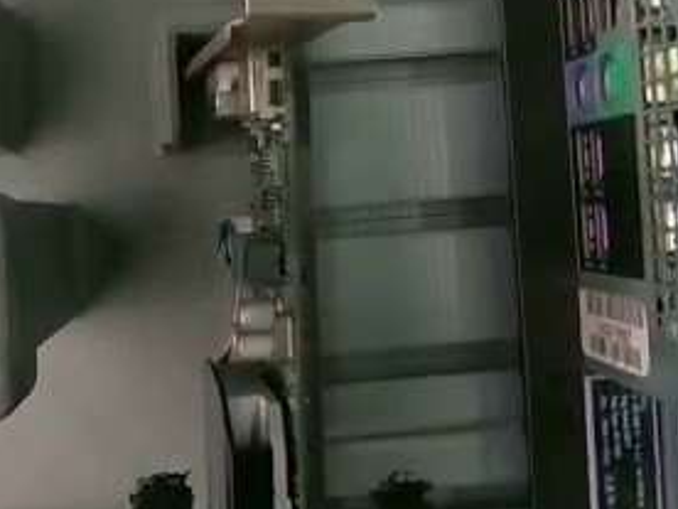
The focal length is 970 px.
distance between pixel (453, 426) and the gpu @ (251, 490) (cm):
10.0
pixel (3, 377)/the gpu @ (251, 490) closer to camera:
pixel (3, 377)
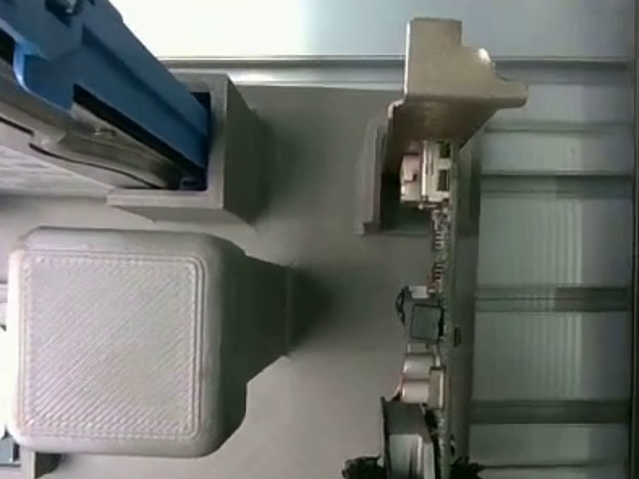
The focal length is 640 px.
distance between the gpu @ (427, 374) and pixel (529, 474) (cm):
9.3
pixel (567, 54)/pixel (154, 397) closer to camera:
pixel (154, 397)
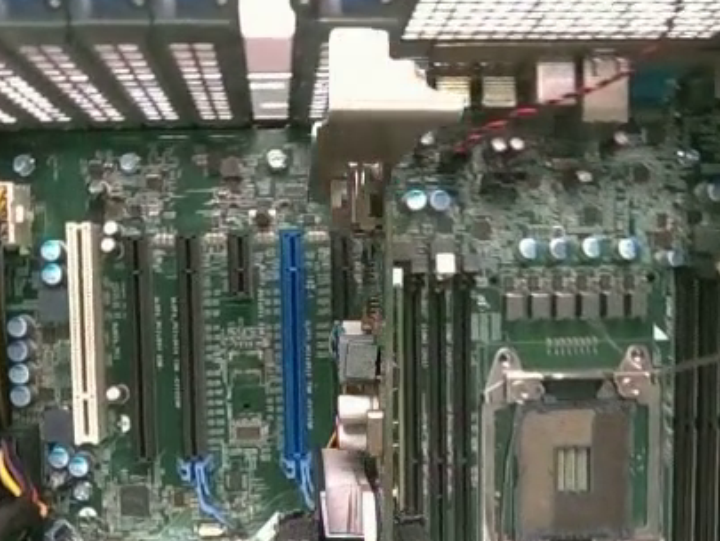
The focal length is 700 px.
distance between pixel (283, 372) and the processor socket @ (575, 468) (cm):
12.9
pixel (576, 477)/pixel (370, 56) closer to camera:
pixel (370, 56)
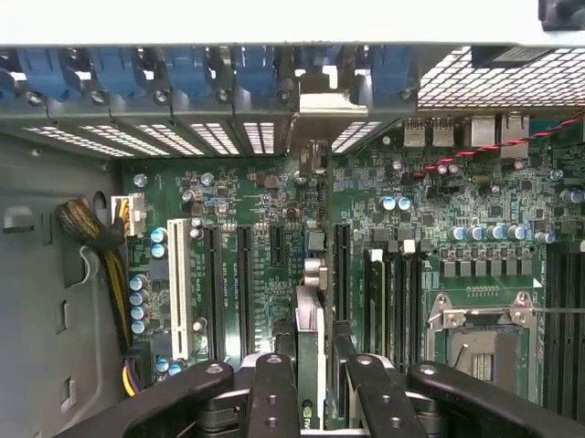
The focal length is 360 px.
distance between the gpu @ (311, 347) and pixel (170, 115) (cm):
9.4
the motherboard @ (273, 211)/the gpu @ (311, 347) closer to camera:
gpu
